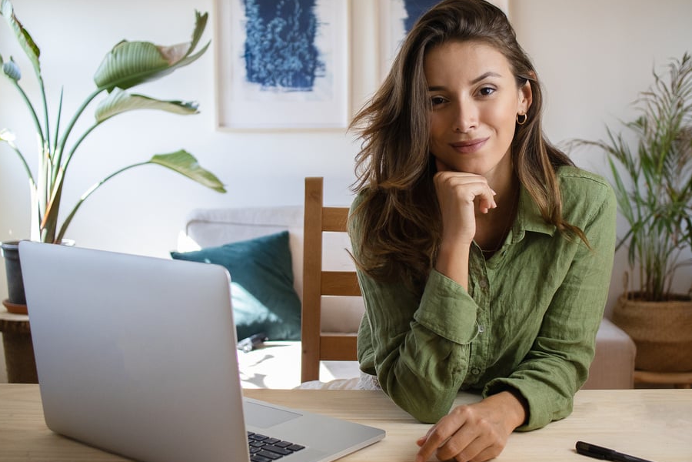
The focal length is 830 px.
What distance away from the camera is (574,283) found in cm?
138

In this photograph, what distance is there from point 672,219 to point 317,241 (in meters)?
1.88

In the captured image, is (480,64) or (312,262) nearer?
(480,64)

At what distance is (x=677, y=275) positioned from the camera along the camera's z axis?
3631mm

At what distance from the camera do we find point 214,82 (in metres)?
3.56

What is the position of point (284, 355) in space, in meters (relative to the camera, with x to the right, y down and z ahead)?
(-0.22, 0.43, 2.90)

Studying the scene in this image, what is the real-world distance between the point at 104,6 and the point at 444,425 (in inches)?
118

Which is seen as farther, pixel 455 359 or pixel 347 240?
pixel 347 240

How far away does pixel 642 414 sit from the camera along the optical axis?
119 centimetres

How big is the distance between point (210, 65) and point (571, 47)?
1566 mm

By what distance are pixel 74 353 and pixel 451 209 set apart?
623 millimetres

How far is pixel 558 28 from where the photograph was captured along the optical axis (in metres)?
3.54

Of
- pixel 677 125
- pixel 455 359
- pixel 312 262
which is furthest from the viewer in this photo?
pixel 677 125

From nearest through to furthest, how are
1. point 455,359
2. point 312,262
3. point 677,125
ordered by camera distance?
point 455,359 → point 312,262 → point 677,125

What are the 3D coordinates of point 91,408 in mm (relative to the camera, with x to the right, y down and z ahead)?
(-320, 223, 1056)

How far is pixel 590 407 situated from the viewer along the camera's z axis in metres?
1.24

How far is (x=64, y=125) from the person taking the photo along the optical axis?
358 centimetres

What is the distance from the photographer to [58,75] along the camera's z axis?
355 cm

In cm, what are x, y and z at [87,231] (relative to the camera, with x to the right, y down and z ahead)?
(-113, 0, 363)

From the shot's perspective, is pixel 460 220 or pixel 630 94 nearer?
pixel 460 220

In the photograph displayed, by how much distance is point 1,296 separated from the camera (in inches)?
145

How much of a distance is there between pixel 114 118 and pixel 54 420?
263 cm

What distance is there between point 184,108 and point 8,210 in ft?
3.65
